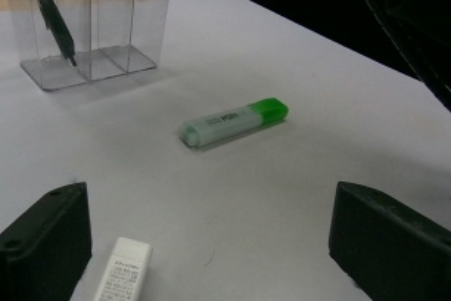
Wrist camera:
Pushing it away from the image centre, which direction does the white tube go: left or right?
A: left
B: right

A

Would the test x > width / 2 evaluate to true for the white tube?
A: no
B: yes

A

